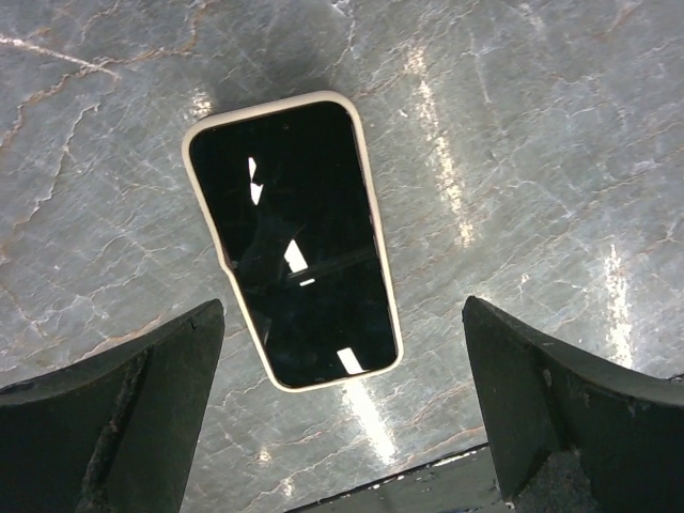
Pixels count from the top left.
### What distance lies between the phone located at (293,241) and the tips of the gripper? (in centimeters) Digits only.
5.7

